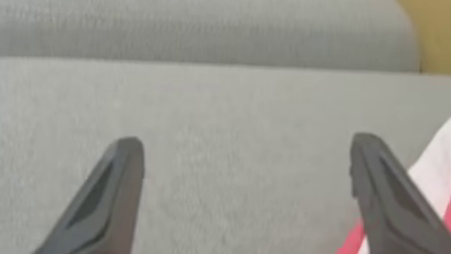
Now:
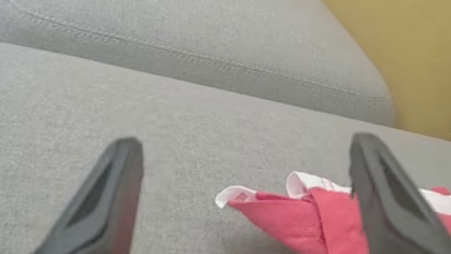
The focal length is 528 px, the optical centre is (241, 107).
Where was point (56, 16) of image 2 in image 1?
[36, 5]
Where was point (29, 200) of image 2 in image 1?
out of view
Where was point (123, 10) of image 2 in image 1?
out of view
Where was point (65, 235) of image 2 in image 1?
on the gripper
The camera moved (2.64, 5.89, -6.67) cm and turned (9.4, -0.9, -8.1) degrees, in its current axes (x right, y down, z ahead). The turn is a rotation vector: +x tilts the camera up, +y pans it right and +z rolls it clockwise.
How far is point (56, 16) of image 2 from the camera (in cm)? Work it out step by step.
Match in image 1: (36, 5)
Lens distortion: small
With the camera's turn undone = (36, 5) rotated by (-9.4, 0.9, 8.1) degrees = (60, 67)
Parallax in y = 67 - 16 = 51 px
Pixels from centre = 67 - 107 = -40 px
Depth = (focal length · move down - pixels from centre · move ahead) / parallax = (528 · 5.89 - (-40) · (-6.67)) / 51 = (3109.92 - 266.8) / 51 = 2843.12 / 51 = 55.7 cm
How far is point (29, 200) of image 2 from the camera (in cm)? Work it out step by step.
Match in image 1: out of view, so can't triangulate
Depth by eye ≈ 26.5 cm
